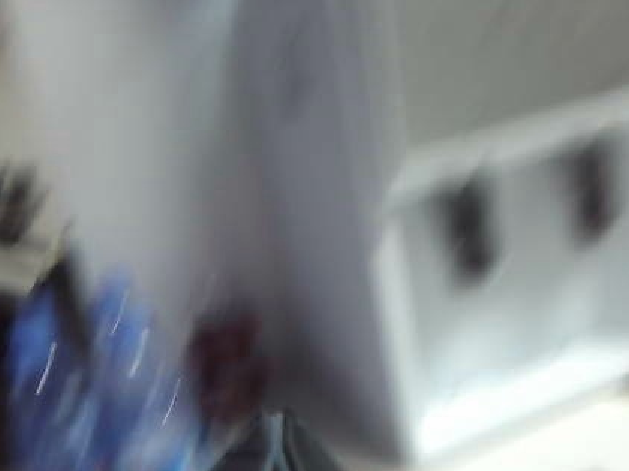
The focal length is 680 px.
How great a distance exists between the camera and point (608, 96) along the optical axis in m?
0.480

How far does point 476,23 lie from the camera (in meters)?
0.437

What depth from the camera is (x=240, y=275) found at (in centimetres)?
68.1

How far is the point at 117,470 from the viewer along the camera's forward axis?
518 millimetres

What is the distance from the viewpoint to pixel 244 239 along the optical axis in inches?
26.66

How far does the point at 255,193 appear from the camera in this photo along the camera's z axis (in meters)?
0.668

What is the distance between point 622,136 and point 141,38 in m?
0.402

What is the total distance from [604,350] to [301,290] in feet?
0.925

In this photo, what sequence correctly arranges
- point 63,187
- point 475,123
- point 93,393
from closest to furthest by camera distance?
1. point 475,123
2. point 93,393
3. point 63,187

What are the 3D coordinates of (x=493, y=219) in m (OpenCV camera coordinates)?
(0.134, -0.012, 0.521)

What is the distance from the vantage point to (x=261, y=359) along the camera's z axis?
64.6 cm

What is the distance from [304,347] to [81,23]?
0.385 m

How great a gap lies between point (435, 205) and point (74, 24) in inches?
13.53

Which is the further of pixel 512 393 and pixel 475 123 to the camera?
pixel 512 393

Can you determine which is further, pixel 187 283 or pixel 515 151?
pixel 187 283

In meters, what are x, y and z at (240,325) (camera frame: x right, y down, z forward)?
(-0.071, 0.086, 0.642)

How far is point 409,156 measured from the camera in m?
0.447

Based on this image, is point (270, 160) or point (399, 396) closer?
point (399, 396)

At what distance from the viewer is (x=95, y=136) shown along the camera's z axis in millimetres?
608

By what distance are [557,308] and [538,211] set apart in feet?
0.302

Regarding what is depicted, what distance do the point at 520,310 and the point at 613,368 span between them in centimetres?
8.2

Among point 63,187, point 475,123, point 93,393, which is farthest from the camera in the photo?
point 63,187

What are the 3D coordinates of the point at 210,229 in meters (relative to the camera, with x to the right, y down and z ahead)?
(-0.102, -0.006, 0.663)
